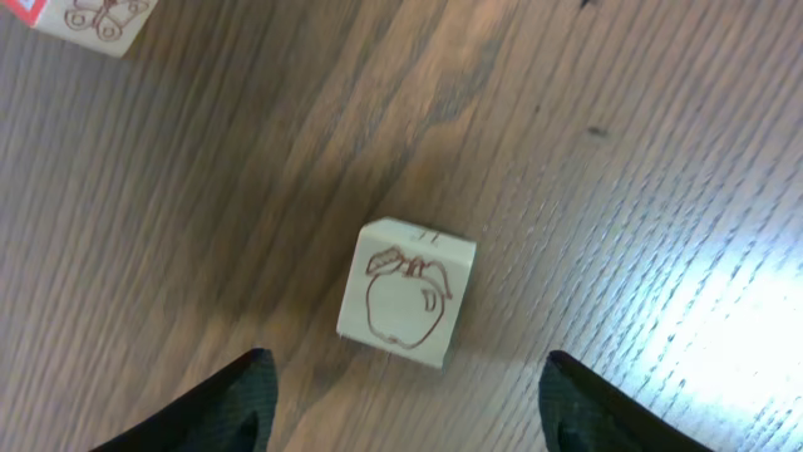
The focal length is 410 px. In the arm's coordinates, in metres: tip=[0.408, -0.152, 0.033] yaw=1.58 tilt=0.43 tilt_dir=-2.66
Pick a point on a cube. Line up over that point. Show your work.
Cube: at (410, 264)
Going straight down, the gripper lands at: (409, 353)
Gap right in the picture ≈ 0.000 m
Gap up in the picture ≈ 0.024 m
Picture right, in the arm's axes = (cos(yaw), sin(yaw)) = (cos(1.58), sin(1.58)) = (-0.009, 1.000)
Picture up, in the arm's axes = (-sin(yaw), cos(yaw)) = (-1.000, -0.009)
Move = gap right × picture right + gap up × picture up = 0.000 × (-0.009, 1.000) + 0.024 × (-1.000, -0.009) = (-0.024, 0.000) m
New position = tip + move = (0.408, -0.152) + (-0.024, 0.000) = (0.384, -0.152) m
Length of the move = √((-0.024)² + 0.000²) = 0.024 m
Lined up before moving (within 0.02 m)? 0.024 ≥ 0.02, so no
